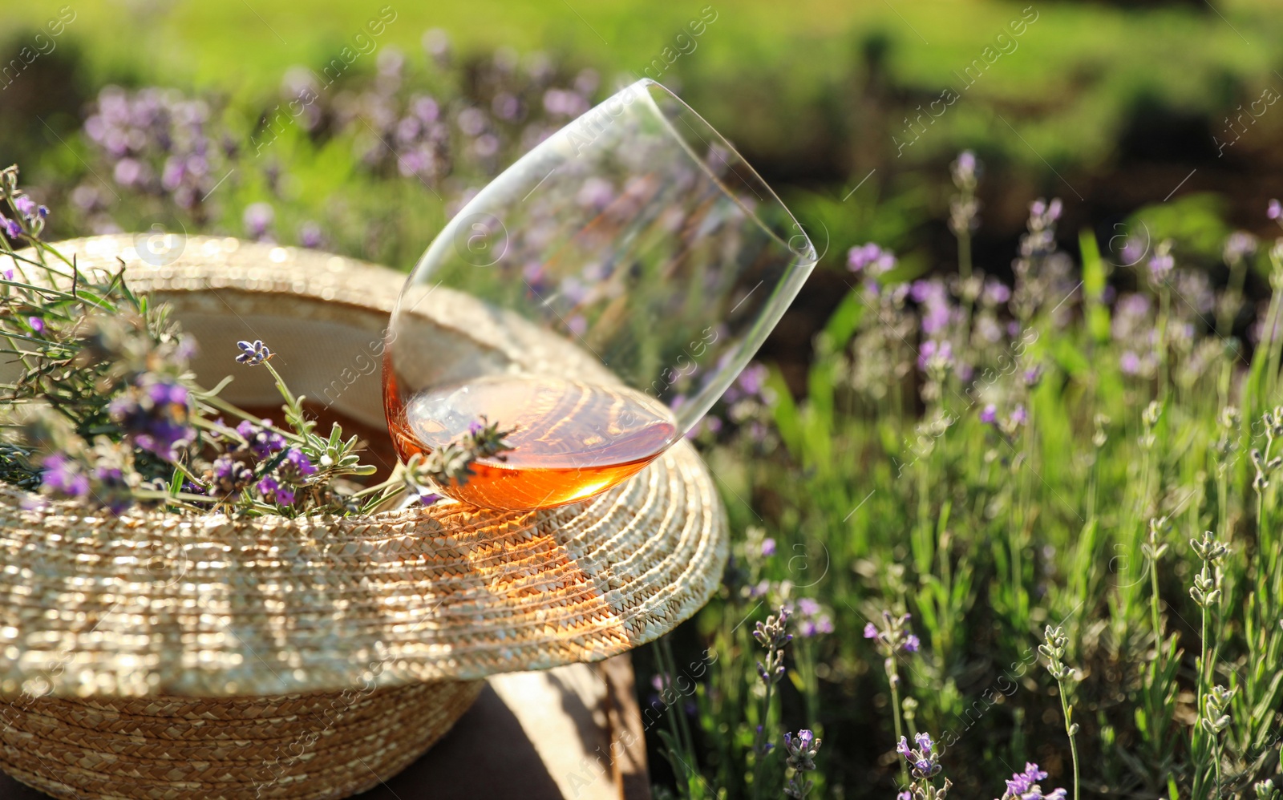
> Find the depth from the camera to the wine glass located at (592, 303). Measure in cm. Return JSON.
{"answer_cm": 38.3}
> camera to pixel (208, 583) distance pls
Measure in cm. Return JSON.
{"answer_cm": 32.5}
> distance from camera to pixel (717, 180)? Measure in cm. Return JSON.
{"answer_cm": 37.0}
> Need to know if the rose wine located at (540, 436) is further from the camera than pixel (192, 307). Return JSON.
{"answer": false}
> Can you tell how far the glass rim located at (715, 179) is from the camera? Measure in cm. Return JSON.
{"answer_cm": 37.0}
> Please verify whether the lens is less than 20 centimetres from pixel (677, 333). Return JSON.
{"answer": false}
